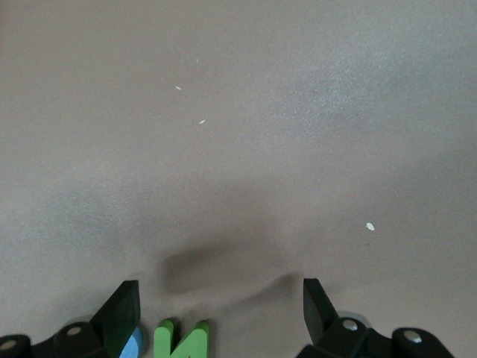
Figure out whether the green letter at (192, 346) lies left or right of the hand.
left
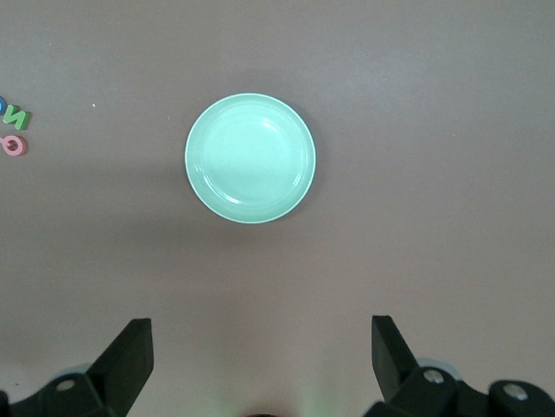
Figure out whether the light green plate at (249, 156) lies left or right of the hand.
left
